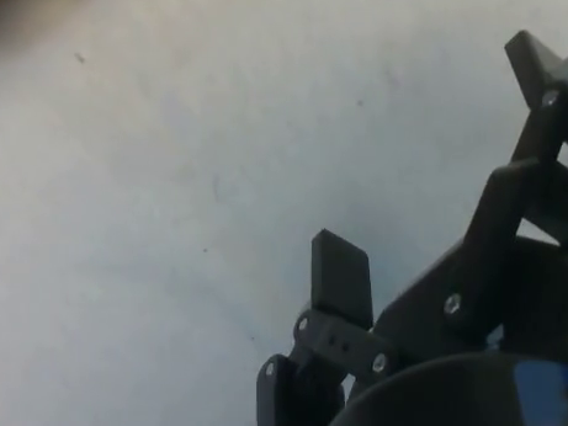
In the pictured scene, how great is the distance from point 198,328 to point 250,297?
38 millimetres

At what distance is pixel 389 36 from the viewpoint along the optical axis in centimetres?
31.4

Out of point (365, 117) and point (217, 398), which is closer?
point (365, 117)

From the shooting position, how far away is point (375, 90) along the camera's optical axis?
1.075 feet

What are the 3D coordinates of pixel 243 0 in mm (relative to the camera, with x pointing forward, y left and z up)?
(314, 16, 86)

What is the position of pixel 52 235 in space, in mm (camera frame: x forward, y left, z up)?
(390, 119, -12)

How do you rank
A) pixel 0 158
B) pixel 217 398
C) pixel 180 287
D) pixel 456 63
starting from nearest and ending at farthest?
1. pixel 456 63
2. pixel 0 158
3. pixel 180 287
4. pixel 217 398

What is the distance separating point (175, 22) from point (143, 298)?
15.4cm

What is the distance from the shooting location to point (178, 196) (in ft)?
1.21

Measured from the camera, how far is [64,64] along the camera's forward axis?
0.34 m

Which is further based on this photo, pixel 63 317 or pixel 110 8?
pixel 63 317

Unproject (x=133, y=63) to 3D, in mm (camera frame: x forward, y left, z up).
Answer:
(334, 65, 65)

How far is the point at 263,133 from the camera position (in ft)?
1.13

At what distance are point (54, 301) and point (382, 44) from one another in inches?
8.92

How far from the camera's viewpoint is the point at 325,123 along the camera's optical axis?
1.110ft

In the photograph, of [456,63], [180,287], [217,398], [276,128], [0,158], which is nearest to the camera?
[456,63]

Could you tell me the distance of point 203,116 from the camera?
1.127 feet

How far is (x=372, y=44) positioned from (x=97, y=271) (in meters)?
0.19

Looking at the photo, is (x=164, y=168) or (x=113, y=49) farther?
(x=164, y=168)

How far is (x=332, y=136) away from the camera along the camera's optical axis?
0.34m

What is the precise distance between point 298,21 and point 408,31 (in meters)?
0.04

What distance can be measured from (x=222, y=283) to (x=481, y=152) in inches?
5.87

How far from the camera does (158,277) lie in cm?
39.7
